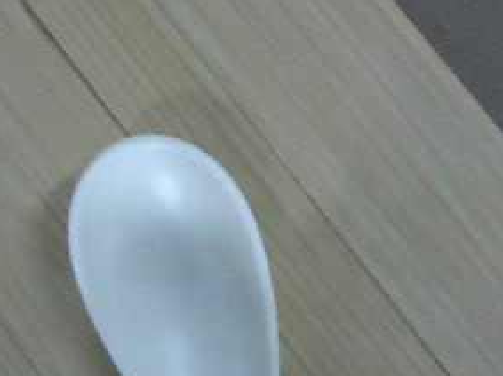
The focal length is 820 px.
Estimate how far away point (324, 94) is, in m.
0.178
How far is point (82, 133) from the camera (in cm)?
17.7
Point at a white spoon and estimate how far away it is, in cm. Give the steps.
Position in the image: (166, 243)
Edges: (113, 358), (275, 320)
Size in pixels = √((275 - 113)² + (358 - 320)²) = 166 px
True size ≈ 3.3 cm
Depth = focal length · true size / size in pixels = 820 · 3.3 / 166 = 16.3 cm
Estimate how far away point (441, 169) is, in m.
0.176
